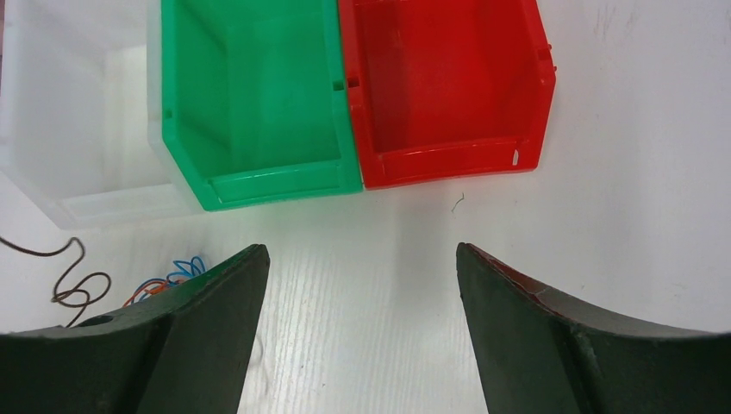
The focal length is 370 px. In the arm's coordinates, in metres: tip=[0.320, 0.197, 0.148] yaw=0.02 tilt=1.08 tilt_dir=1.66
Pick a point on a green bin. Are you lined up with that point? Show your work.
Green bin: at (257, 133)
Where the gripper would land if lowered vertically: (385, 263)
Gap right in the picture ≈ -0.106 m
Gap up in the picture ≈ 0.108 m
Picture right, in the arm's axes = (cos(yaw), sin(yaw)) = (cos(0.02), sin(0.02)) = (1.000, 0.020)
Picture up, in the arm's axes = (-sin(yaw), cos(yaw)) = (-0.020, 1.000)
Move = gap right * picture right + gap up * picture up = -0.106 * (1.000, 0.020) + 0.108 * (-0.020, 1.000) = (-0.108, 0.106) m
Target = tip + move = (0.320, 0.197) + (-0.108, 0.106) = (0.212, 0.303) m
Length of the move = sqrt((-0.108)^2 + 0.106^2) = 0.151 m
Lined up (within 0.02 m)? 0.151 >= 0.02, so no
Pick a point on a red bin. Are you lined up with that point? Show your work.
Red bin: at (450, 71)
Where the gripper would land if lowered vertically: (385, 263)
Gap right in the picture ≈ 0.055 m
Gap up in the picture ≈ 0.153 m
Picture right, in the arm's axes = (cos(yaw), sin(yaw)) = (cos(0.02), sin(0.02)) = (1.000, 0.020)
Picture up, in the arm's axes = (-sin(yaw), cos(yaw)) = (-0.020, 1.000)
Move = gap right * picture right + gap up * picture up = 0.055 * (1.000, 0.020) + 0.153 * (-0.020, 1.000) = (0.052, 0.154) m
Target = tip + move = (0.320, 0.197) + (0.052, 0.154) = (0.372, 0.351) m
Length of the move = sqrt(0.052^2 + 0.154^2) = 0.163 m
Lined up (within 0.02 m)? 0.163 >= 0.02, so no
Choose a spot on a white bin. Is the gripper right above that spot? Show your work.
White bin: at (79, 161)
Where the gripper would land if lowered vertically: (385, 263)
Gap right in the picture ≈ -0.246 m
Gap up in the picture ≈ 0.082 m
Picture right, in the arm's axes = (cos(yaw), sin(yaw)) = (cos(0.02), sin(0.02)) = (1.000, 0.020)
Picture up, in the arm's axes = (-sin(yaw), cos(yaw)) = (-0.020, 1.000)
Move = gap right * picture right + gap up * picture up = -0.246 * (1.000, 0.020) + 0.082 * (-0.020, 1.000) = (-0.248, 0.077) m
Target = tip + move = (0.320, 0.197) + (-0.248, 0.077) = (0.072, 0.274) m
Length of the move = sqrt((-0.248)^2 + 0.077^2) = 0.260 m
Lined up (within 0.02 m)? 0.260 >= 0.02, so no
